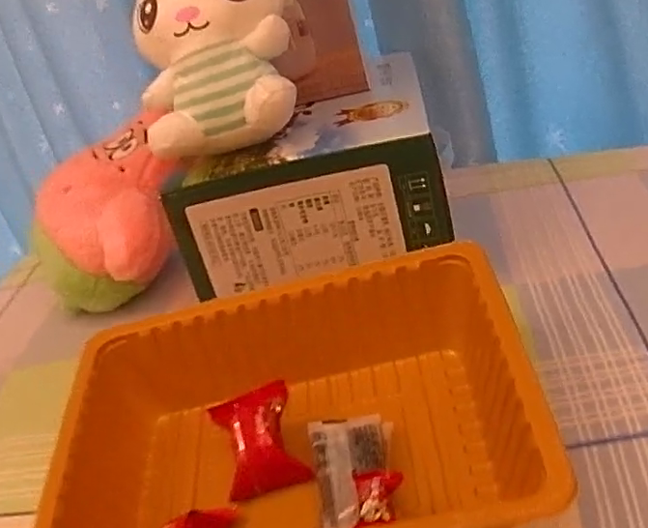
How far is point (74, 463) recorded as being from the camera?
39.0 cm

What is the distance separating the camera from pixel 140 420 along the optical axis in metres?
0.48

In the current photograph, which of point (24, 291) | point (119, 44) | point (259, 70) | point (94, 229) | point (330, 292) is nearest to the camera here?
point (330, 292)

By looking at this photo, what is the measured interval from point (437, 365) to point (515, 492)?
0.436 ft

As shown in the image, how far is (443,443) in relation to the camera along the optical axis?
0.41 meters

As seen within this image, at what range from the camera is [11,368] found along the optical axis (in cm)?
62.3

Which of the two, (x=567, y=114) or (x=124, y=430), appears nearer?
(x=124, y=430)

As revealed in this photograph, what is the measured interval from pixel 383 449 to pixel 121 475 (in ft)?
0.55

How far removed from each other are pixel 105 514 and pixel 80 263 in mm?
280

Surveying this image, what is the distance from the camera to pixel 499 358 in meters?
0.38

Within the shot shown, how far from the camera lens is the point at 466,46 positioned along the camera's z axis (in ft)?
2.37

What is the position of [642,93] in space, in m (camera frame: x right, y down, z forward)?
(0.348, -0.201, 0.738)

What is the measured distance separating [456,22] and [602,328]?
1.240 feet

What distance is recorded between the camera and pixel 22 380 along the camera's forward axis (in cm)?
60.0

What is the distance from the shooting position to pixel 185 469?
44.5 centimetres

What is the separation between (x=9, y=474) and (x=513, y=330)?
376 mm

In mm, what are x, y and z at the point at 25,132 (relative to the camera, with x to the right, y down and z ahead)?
(-472, -223, 1081)

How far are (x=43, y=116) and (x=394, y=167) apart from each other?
718mm

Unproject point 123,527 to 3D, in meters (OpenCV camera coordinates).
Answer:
(-0.121, 0.153, 0.400)

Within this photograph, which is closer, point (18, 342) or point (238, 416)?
point (238, 416)

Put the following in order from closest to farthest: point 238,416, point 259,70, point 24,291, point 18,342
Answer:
1. point 238,416
2. point 259,70
3. point 18,342
4. point 24,291

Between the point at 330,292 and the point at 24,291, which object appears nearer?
the point at 330,292

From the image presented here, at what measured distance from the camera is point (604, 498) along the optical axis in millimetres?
350
